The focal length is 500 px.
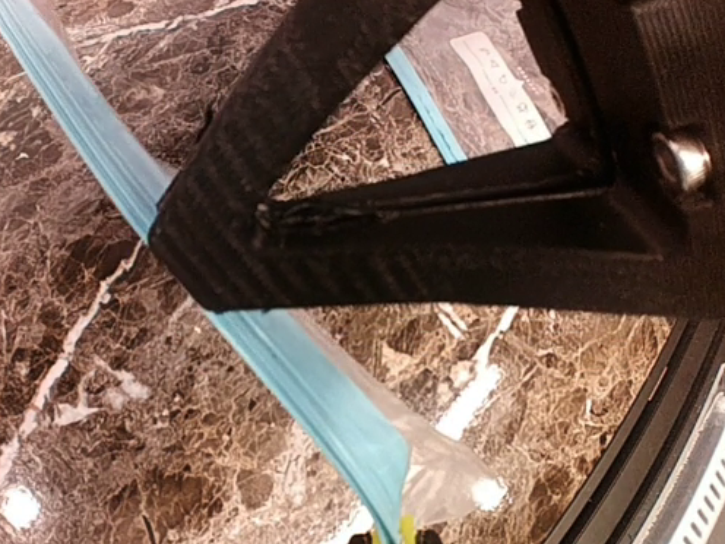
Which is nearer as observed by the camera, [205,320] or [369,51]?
[369,51]

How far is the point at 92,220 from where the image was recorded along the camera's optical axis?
202 millimetres

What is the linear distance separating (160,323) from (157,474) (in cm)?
6.3

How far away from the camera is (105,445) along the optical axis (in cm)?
17.9

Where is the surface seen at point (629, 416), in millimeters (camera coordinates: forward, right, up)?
(258, 157, -84)

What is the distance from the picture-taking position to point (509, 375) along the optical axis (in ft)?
0.79

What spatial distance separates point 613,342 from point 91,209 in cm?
28.6

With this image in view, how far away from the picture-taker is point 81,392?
18.1 centimetres

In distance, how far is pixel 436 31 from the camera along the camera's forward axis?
0.29 meters

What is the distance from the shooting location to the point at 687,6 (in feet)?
0.11

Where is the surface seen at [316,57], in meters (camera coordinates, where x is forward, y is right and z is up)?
(0.045, -0.005, 0.020)

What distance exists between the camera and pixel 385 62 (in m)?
0.27

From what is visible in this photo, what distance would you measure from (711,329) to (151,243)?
1.216 feet

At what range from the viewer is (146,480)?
0.18 m

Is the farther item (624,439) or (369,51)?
(624,439)

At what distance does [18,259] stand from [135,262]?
56 mm

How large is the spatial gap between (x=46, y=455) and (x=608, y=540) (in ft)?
0.95

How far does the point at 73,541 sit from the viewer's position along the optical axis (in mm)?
162

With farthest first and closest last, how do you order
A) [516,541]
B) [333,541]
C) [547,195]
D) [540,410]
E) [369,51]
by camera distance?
[540,410], [516,541], [333,541], [547,195], [369,51]

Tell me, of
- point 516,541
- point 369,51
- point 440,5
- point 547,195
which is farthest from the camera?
point 440,5

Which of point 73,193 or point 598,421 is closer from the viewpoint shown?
point 73,193

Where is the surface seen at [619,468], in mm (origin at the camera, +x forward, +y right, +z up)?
(246, 146, -112)

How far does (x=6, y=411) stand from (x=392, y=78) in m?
0.26
